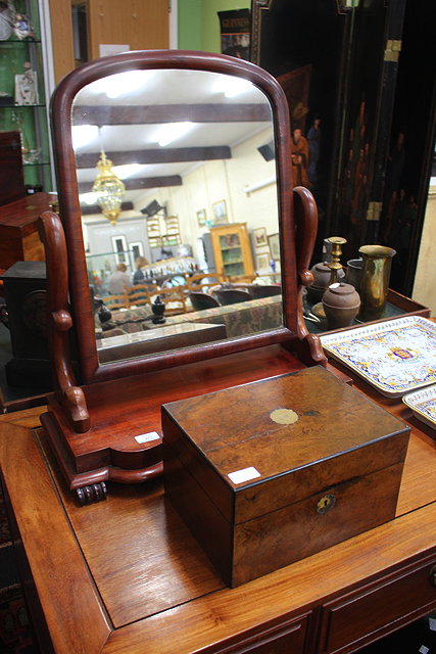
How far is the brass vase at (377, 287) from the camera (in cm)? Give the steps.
Opposite edges: (377, 244), (378, 318)
Real size ≈ 21.5 cm
Size in the image = √((378 − 377)² + (318 − 244)²) = 74 px
Focal length ≈ 550 px
Distance from the camera = focal length × real size ÷ size in the image = 550 × 21.5 ÷ 74 = 159.8 cm
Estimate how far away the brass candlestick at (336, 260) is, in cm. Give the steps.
Opposite edges: (337, 236), (336, 282)
Real size ≈ 13.6 cm
Size in the image = √((337 − 336)² + (282 − 236)²) = 46 px
Distance from the camera = focal length × real size ÷ size in the image = 550 × 13.6 ÷ 46 = 162.6 cm
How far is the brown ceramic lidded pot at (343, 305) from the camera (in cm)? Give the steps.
Opposite edges: (341, 282), (341, 328)
Real size ≈ 12.4 cm
Size in the image = 328 − 282 = 46 px
Distance from the camera = focal length × real size ÷ size in the image = 550 × 12.4 ÷ 46 = 148.3 cm
